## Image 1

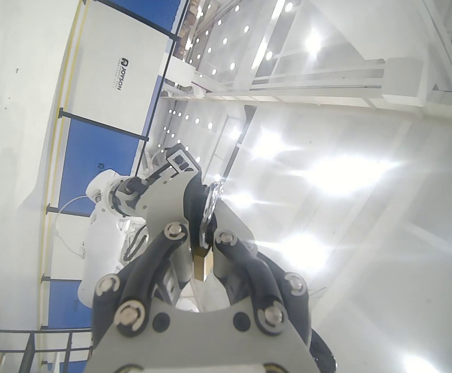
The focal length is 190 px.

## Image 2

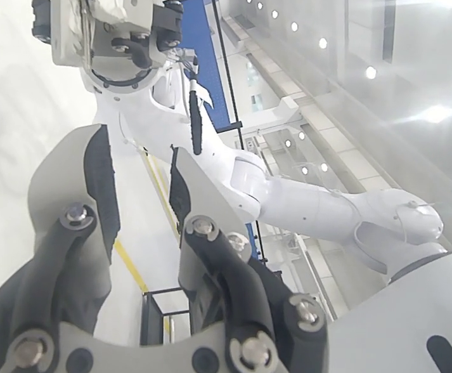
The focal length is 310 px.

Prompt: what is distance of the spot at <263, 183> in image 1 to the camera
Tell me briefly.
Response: It's roughly 4.71 m from the lens.

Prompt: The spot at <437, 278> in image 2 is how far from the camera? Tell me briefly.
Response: Its depth is about 0.46 m.

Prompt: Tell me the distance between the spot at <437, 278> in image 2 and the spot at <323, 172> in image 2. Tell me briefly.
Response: Somewhere around 5.75 m.

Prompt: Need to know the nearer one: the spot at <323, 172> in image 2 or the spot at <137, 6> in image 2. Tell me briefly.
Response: The spot at <137, 6> in image 2 is closest.

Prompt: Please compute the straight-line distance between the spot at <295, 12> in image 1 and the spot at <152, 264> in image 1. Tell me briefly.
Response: Straight line: 5.41 m.

